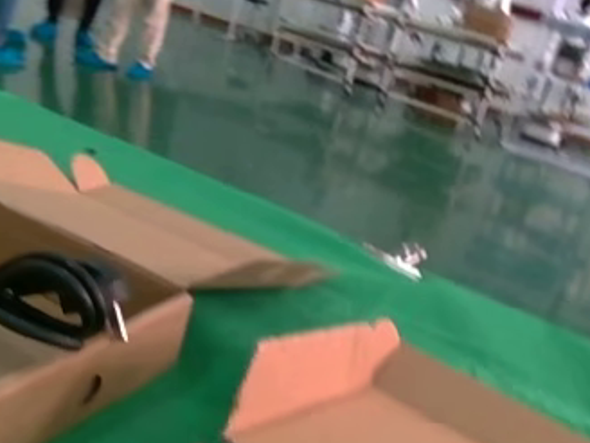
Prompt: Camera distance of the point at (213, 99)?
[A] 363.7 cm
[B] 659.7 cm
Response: A

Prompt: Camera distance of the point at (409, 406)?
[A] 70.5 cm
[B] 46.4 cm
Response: B

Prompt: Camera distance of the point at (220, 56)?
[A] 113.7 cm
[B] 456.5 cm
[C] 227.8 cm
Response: B

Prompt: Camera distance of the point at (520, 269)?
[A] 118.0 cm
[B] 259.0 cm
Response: B

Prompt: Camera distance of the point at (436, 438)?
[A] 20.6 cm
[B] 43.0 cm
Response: B

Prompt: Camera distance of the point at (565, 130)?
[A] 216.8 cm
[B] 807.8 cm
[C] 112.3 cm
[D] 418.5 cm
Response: D

